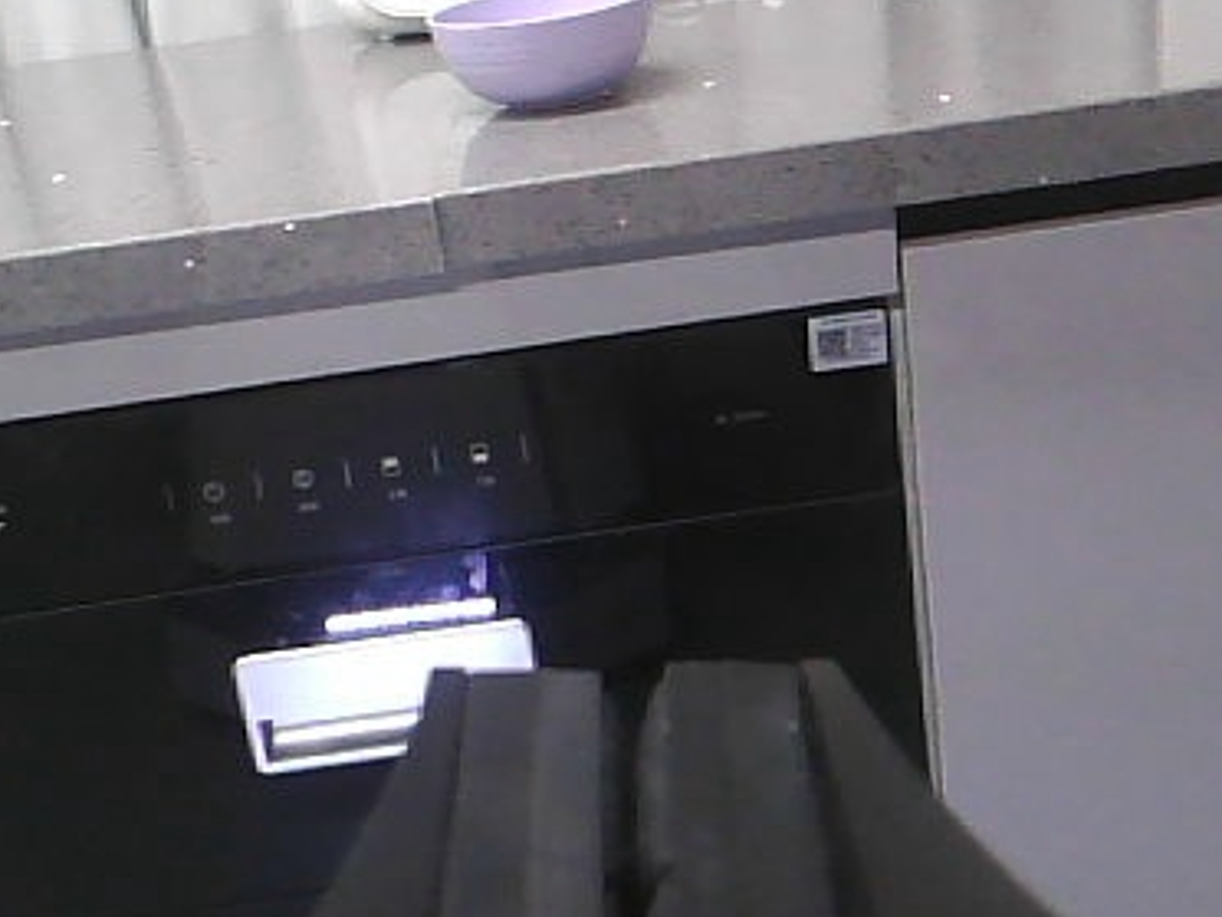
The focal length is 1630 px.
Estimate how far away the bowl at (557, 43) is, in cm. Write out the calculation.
True span: about 11.4 cm
Edges: (452, 65), (649, 25)
Span in the image = sqrt((649 - 452)^2 + (65 - 25)^2) = 201 px
Depth = focal length * true span / span in the image = 1630 * 11.4 / 201 = 92.4 cm
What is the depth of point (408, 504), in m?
0.87
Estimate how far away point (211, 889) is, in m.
0.95
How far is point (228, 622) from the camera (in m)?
0.89
